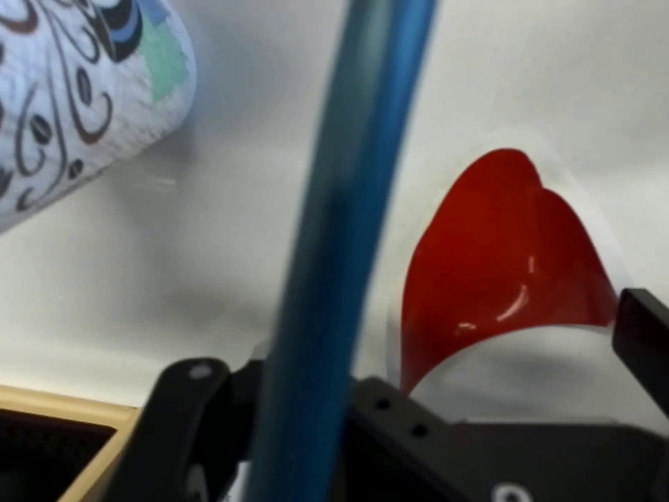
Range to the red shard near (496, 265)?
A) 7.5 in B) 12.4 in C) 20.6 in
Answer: A
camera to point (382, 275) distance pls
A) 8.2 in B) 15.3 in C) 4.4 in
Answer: A
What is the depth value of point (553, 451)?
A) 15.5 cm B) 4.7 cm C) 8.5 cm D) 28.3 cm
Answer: C
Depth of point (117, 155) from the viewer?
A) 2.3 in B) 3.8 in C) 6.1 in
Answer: C
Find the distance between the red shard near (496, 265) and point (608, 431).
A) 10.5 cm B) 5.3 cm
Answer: A
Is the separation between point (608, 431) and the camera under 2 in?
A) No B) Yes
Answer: A
